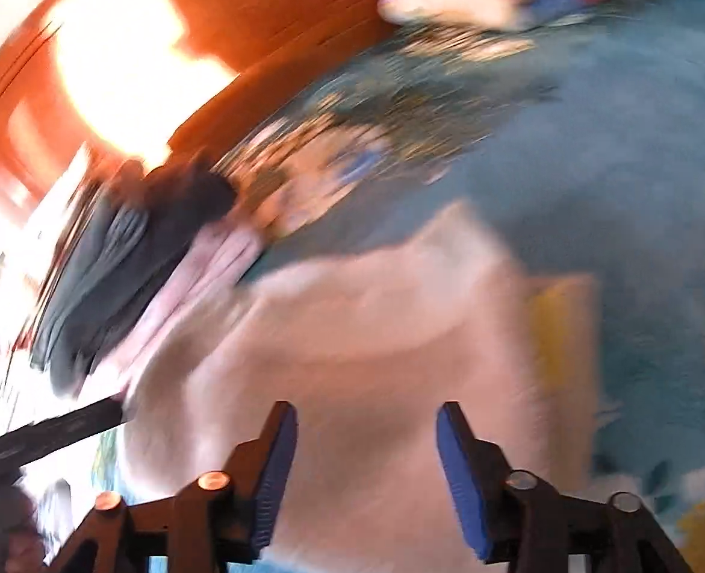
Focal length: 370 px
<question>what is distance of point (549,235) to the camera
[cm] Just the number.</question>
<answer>25.3</answer>
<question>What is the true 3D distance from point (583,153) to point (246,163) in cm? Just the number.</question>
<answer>53.0</answer>
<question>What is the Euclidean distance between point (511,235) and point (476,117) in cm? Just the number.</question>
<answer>19.5</answer>
